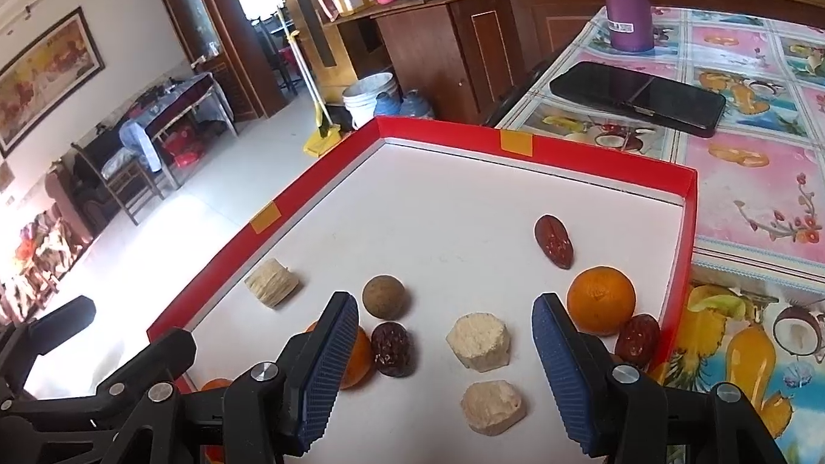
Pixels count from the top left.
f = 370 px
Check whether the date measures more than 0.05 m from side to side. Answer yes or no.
No.
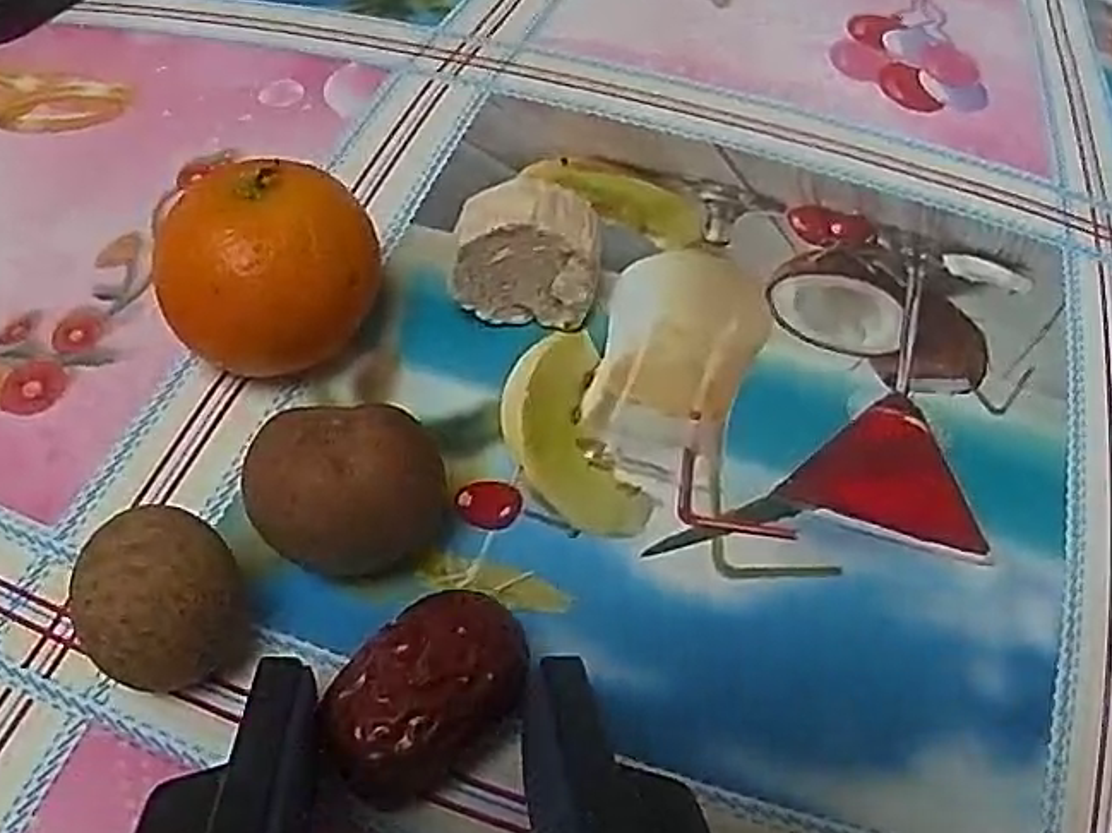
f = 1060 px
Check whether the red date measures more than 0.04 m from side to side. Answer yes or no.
No.
